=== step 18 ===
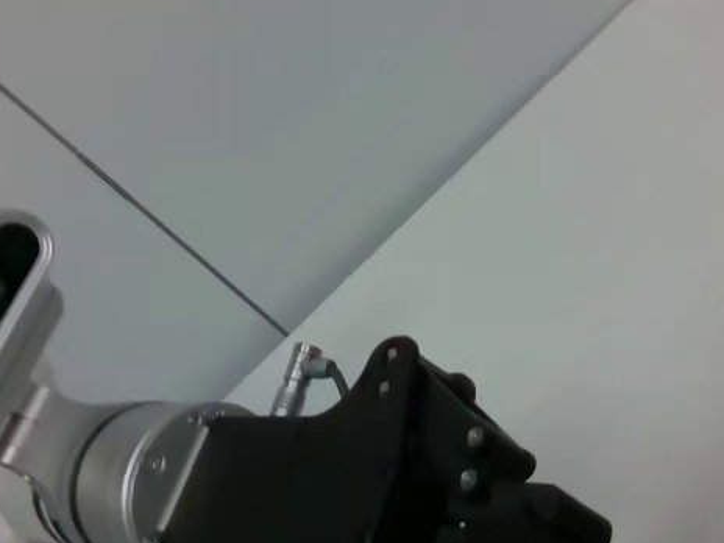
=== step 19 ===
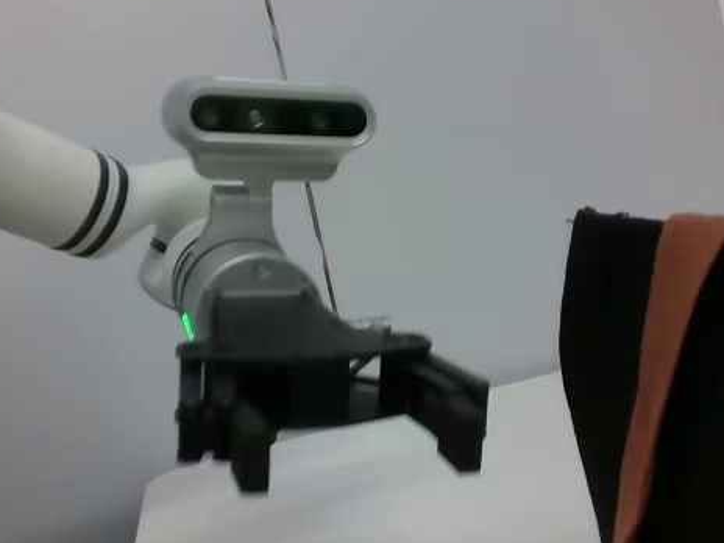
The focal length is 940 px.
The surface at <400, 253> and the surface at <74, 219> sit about 39 cm from each other.
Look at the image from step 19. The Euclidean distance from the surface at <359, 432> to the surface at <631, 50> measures 43 cm.
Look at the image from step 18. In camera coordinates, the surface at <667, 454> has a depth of 44 cm.
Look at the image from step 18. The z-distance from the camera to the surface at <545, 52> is 75 cm.
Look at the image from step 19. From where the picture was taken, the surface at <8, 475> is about 82 cm away.
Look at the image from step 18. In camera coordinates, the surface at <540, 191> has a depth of 64 cm.
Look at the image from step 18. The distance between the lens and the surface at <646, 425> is 46 cm.
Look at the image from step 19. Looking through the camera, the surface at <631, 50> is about 87 cm away.
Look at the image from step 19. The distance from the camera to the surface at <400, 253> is 86 cm.
